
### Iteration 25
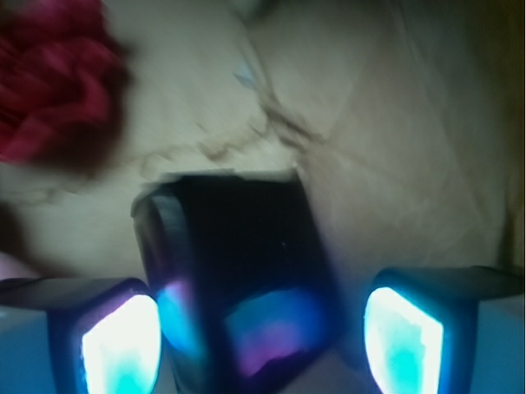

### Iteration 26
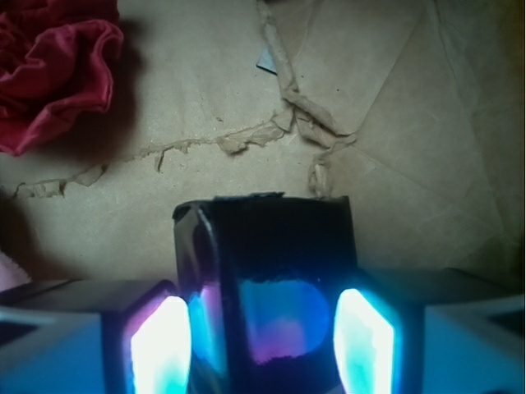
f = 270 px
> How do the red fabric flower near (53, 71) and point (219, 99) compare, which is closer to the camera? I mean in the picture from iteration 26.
For the red fabric flower near (53, 71) versus point (219, 99), closer to the camera is the red fabric flower near (53, 71).
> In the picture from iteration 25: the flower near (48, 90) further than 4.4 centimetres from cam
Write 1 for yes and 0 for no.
1
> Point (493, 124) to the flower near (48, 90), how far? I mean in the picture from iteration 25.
The Euclidean distance from point (493, 124) to the flower near (48, 90) measures 13.3 centimetres.
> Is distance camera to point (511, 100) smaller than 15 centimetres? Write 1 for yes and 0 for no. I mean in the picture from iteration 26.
1
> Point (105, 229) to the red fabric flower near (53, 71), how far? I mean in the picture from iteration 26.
A straight line from point (105, 229) to the red fabric flower near (53, 71) would be 4.8 centimetres long.
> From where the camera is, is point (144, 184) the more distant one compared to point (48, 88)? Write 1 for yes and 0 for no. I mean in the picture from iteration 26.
1
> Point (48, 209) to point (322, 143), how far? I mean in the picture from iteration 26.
A string stretched from point (48, 209) to point (322, 143) would measure 9.2 centimetres.
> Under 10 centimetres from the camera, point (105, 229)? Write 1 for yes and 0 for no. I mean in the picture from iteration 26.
1
